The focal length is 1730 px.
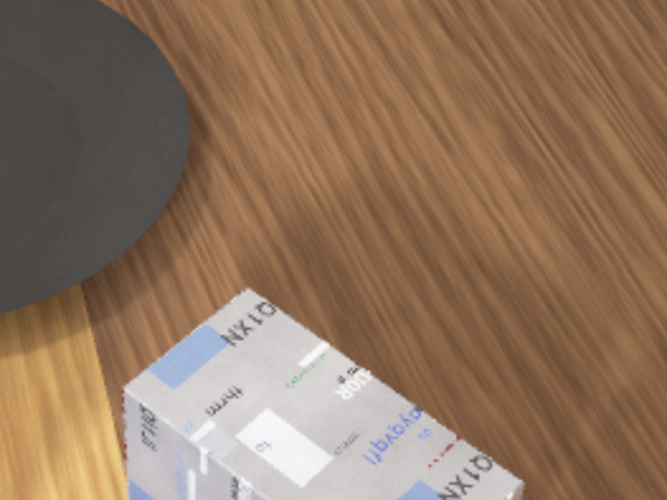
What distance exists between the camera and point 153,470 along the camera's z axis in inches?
23.96

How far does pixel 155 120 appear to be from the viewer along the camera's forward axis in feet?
2.50

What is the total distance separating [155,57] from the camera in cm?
78.9

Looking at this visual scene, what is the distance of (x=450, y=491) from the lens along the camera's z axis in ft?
1.86

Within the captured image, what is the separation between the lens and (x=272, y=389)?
591 mm

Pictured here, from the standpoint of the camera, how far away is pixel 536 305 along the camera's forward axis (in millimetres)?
720

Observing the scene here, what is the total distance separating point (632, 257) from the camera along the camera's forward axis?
74.2 cm
